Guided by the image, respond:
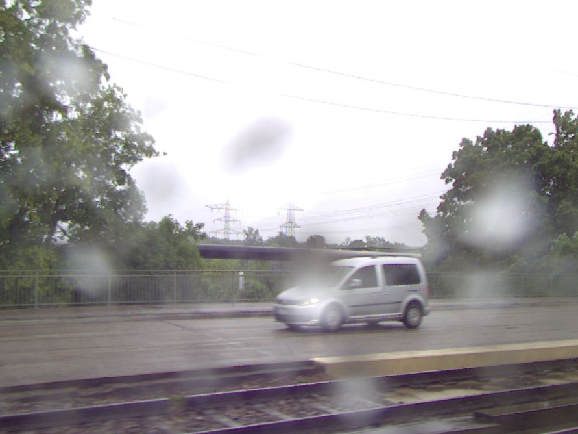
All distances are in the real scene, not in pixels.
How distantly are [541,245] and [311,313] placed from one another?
28.1 metres

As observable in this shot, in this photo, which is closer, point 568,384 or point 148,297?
point 568,384

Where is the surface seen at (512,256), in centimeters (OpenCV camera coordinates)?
(1348, 236, 3977)

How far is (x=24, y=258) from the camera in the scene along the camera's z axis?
74.6ft

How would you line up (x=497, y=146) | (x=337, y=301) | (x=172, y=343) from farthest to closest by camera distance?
1. (x=497, y=146)
2. (x=337, y=301)
3. (x=172, y=343)

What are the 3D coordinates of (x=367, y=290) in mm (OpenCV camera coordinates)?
(1933, 1774, 16072)

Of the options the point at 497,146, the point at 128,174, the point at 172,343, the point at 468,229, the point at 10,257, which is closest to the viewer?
the point at 172,343

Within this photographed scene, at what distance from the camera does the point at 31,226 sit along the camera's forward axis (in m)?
23.7

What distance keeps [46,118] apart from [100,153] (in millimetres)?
3818

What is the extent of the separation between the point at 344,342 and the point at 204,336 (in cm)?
285

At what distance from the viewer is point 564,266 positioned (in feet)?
123

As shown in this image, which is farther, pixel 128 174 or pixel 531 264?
pixel 531 264

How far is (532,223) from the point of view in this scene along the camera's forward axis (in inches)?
1609

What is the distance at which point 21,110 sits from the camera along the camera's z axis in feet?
80.3

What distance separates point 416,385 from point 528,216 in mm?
34081

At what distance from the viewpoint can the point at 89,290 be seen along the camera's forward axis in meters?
25.0

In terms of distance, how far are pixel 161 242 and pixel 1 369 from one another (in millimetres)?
15902

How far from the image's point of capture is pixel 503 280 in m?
38.8

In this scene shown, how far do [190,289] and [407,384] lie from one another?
1893 centimetres

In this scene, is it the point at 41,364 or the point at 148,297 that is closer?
the point at 41,364

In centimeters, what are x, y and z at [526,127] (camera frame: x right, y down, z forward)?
(1577, -565, 4436)

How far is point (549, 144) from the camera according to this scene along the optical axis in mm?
43610

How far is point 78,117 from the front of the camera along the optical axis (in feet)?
80.1
